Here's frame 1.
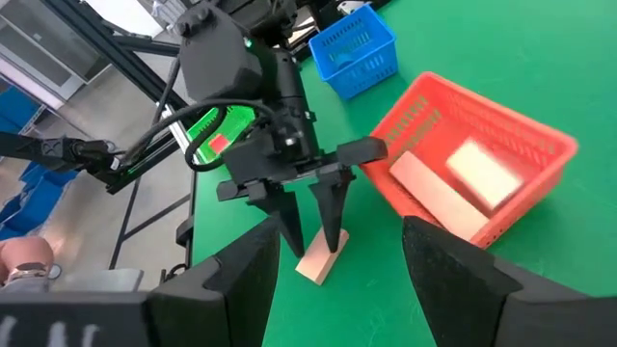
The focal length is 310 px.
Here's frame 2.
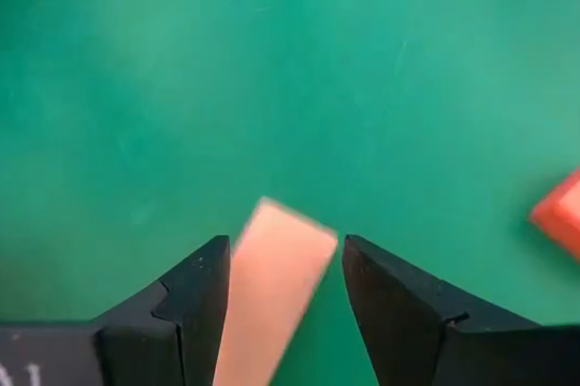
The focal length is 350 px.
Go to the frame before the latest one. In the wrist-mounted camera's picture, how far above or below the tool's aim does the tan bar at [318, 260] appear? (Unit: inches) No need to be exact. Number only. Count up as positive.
-5
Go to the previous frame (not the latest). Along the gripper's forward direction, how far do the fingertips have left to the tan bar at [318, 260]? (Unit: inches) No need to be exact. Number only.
7
